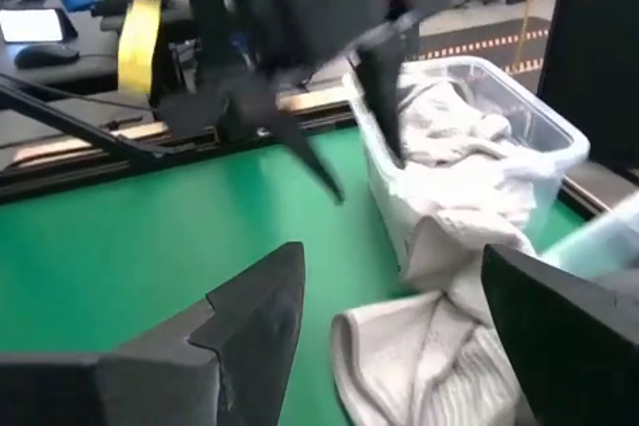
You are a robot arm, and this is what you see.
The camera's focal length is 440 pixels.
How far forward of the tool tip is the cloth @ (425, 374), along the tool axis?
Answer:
It's 166 mm.
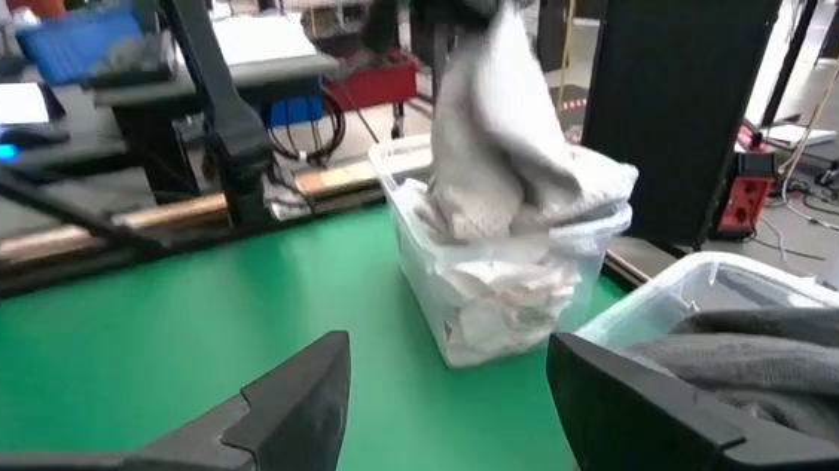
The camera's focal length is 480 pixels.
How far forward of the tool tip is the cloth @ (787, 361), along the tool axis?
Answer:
It's 113 mm.
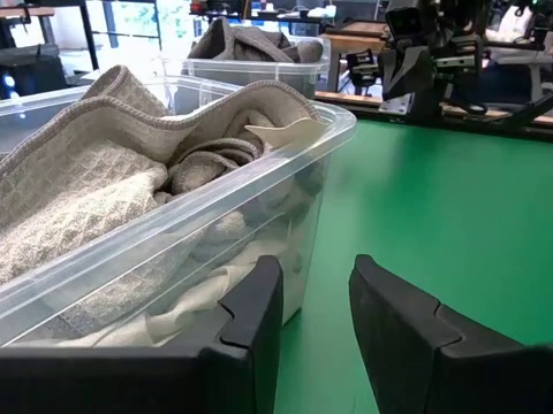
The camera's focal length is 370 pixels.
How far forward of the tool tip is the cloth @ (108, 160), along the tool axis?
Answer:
It's 89 mm.
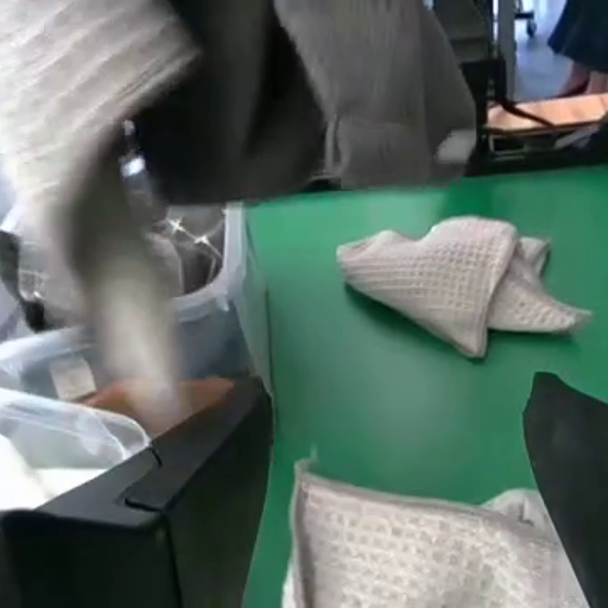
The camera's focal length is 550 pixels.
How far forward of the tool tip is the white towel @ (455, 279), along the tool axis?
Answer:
It's 336 mm.
